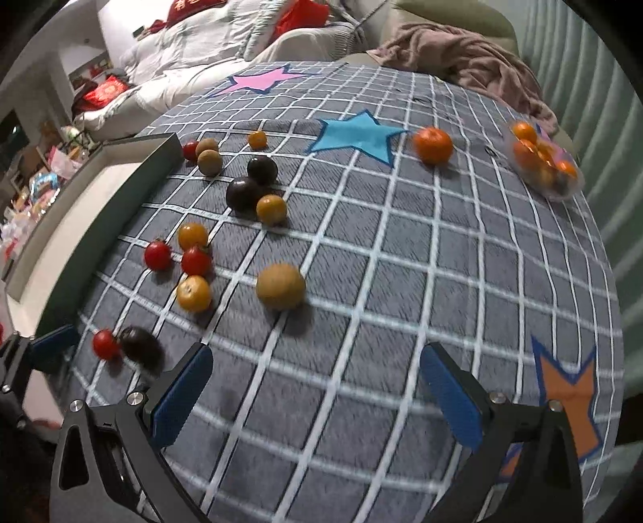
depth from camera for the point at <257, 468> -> 9.8 centimeters
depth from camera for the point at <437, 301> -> 13.8 centimeters
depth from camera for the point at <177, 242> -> 17.4 centimeters
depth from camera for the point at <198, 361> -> 9.5 centimeters
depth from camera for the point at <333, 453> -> 10.2 centimeters
